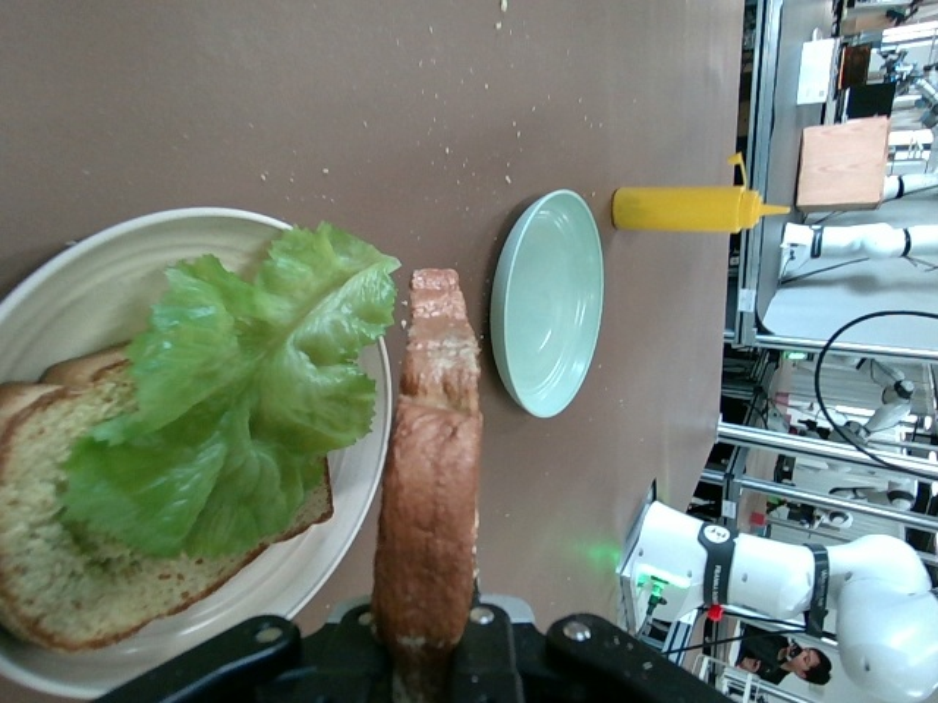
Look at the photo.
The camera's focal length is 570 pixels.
(1) In terms of distance to the camera, which is greater: the plate located at [548, 274] or the lettuce?
Solution: The plate
(2) Tell me how long the lettuce is, end to end. I need it in millimeters.
Solution: 158 millimeters
